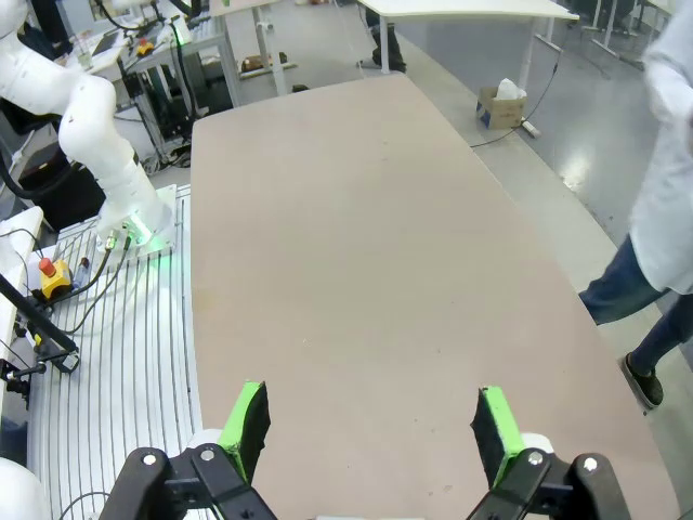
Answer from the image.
Depth of the spot at (x=408, y=310) from the viewer?
1: 26.8 centimetres 2: 56.5 centimetres 3: 119.2 centimetres
2
Find which of the spot at (x=448, y=40) and the spot at (x=495, y=332) lies farther from the camera.
1: the spot at (x=495, y=332) 2: the spot at (x=448, y=40)
2
Check: the spot at (x=408, y=475) nearer than 21 centimetres to camera?
1: No 2: Yes
1
Give me the direct distance from the spot at (x=286, y=407) to the spot at (x=408, y=475).
1: 18.3 centimetres 2: 9.6 centimetres
1
What's the depth of the spot at (x=286, y=407) in this frame?
1: 107.7 centimetres 2: 49.3 centimetres 3: 513.5 centimetres 4: 235.2 centimetres
2
Which has more distance from the camera: the spot at (x=286, y=496) or the spot at (x=105, y=43)?
1: the spot at (x=105, y=43) 2: the spot at (x=286, y=496)
1
